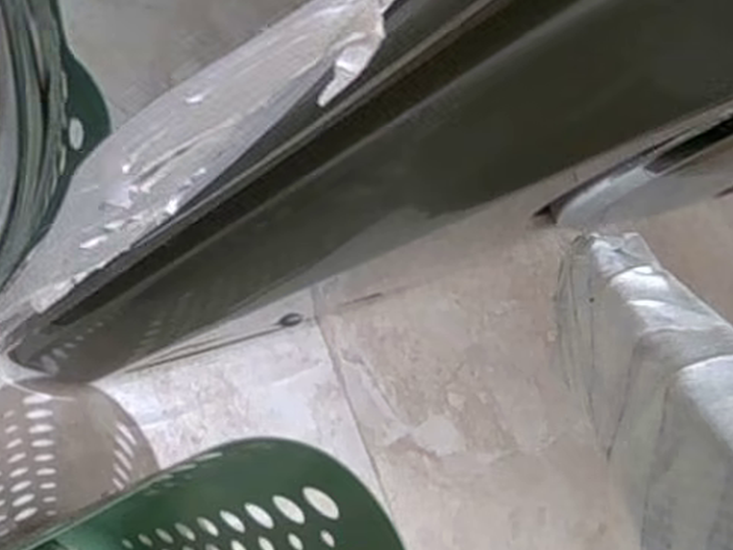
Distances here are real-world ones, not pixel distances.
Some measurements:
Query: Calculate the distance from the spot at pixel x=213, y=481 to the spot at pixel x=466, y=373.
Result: ~51.8 cm.
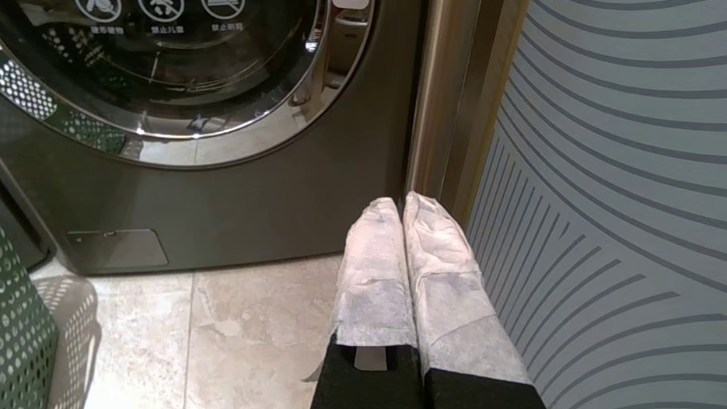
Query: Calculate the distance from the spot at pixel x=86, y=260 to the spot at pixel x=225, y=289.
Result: ~26.9 cm.
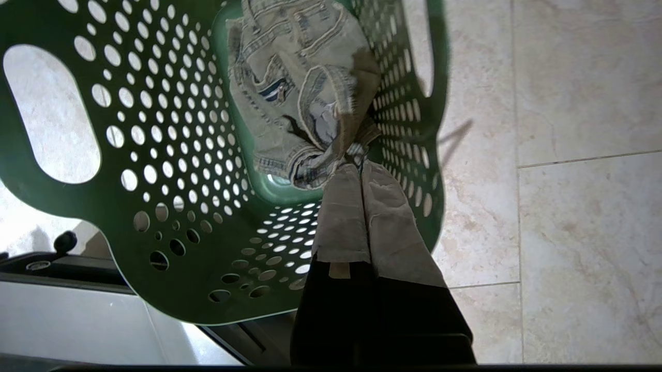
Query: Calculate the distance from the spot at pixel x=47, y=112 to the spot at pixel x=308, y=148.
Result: ~48.6 cm.
